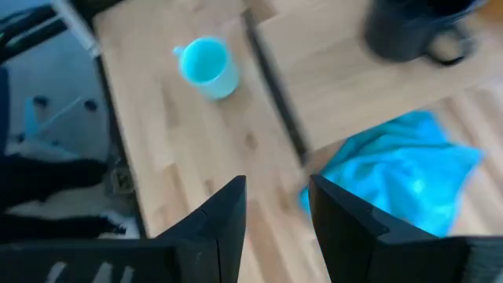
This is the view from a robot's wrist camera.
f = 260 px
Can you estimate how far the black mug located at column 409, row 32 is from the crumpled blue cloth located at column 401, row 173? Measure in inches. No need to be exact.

Approx. 9 inches.

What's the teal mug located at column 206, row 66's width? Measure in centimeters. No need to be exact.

Approx. 9 centimeters.

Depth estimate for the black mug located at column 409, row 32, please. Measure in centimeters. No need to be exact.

Approx. 25 centimeters.

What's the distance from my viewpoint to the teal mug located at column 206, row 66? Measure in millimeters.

Approx. 483 millimeters.

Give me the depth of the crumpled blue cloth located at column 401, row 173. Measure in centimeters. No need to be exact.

Approx. 40 centimeters.

